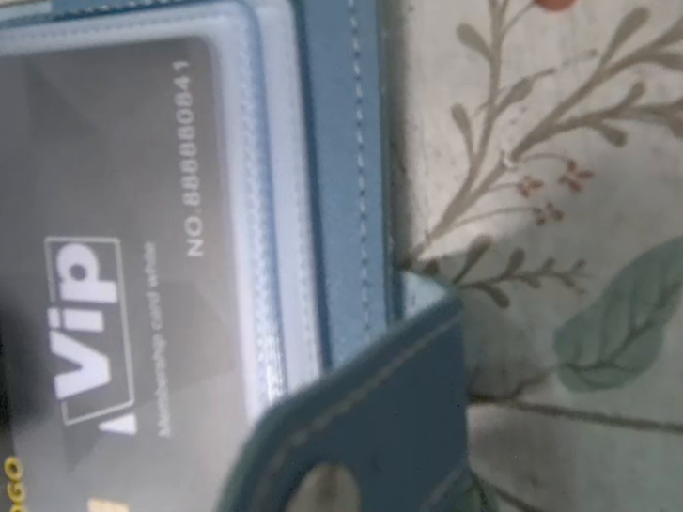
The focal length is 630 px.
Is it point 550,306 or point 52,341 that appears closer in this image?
point 550,306

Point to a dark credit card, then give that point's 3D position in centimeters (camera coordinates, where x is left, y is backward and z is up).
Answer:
(109, 263), at (3.6, -10.4, 0.0)

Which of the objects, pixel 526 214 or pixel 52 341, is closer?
pixel 526 214

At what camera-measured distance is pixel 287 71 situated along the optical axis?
85 mm

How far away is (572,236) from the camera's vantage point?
8.1cm

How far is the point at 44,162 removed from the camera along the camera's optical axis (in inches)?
4.16

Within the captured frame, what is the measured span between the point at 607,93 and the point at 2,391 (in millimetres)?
110

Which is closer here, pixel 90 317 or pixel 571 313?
pixel 571 313

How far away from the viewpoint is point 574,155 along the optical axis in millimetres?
79

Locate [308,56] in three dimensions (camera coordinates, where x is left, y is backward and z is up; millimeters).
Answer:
(4, -86, 26)

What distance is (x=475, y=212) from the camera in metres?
0.087

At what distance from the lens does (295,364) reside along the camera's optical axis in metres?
0.094

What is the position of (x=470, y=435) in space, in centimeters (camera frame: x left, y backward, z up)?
(-1.9, -9.3, -2.4)

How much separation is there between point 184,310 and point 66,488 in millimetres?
41

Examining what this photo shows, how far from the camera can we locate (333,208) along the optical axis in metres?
0.089

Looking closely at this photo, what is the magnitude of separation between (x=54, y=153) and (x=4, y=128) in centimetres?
1.1

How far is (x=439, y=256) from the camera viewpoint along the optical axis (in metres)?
0.090

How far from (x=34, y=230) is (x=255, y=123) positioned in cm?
4.5
